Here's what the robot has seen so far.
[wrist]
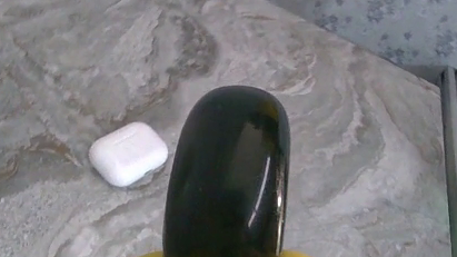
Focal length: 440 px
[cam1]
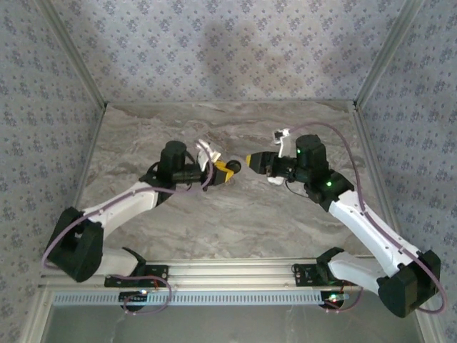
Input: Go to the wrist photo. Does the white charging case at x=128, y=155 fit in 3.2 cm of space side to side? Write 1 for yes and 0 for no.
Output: 0
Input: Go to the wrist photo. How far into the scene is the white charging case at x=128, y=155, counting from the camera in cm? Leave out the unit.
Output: 33.7
